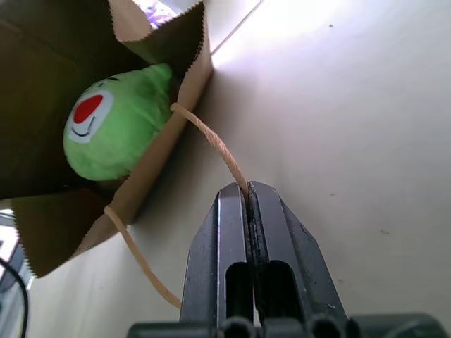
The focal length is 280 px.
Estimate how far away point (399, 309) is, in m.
0.086
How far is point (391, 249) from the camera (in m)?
0.092
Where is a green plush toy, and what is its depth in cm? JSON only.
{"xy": [121, 113], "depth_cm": 18.7}
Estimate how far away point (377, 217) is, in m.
0.098
